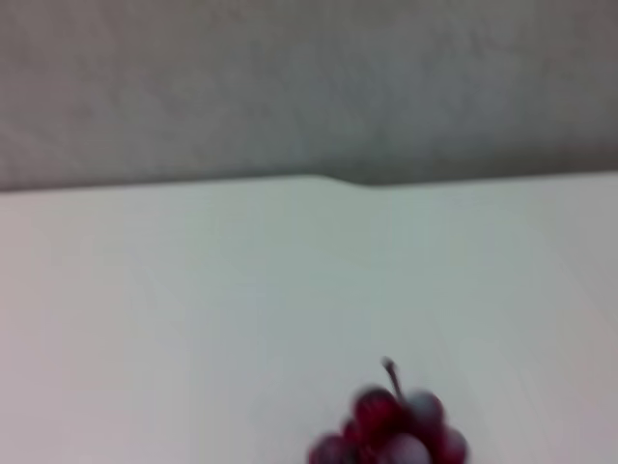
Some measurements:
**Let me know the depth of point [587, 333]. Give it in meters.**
0.373 meters

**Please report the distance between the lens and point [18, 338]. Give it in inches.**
14.3 inches

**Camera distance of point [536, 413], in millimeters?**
331 millimeters

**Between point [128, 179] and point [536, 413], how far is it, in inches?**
13.7 inches

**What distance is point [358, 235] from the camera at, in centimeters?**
43.6 centimeters

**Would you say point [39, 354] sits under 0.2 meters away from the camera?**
No

